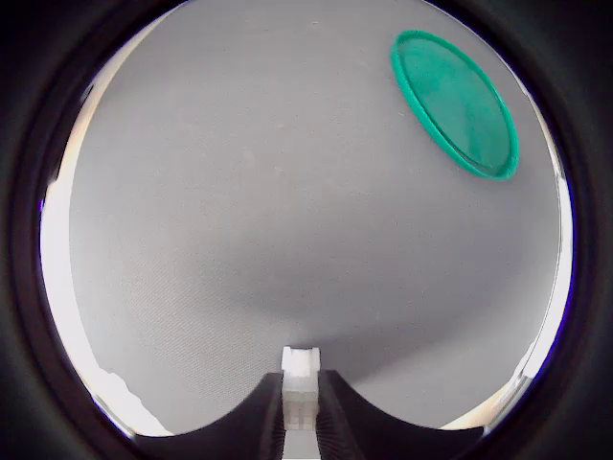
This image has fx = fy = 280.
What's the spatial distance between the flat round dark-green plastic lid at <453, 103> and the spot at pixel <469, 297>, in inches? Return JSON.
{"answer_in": 3.3}
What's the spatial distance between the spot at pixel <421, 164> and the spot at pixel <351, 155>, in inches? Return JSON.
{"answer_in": 1.0}
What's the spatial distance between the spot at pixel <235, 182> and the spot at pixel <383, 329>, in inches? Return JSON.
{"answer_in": 2.8}
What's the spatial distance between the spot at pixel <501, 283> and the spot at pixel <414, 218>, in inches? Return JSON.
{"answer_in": 2.8}
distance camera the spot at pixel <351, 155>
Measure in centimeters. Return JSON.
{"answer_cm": 8.1}
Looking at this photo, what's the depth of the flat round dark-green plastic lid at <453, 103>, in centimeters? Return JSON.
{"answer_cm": 8.1}
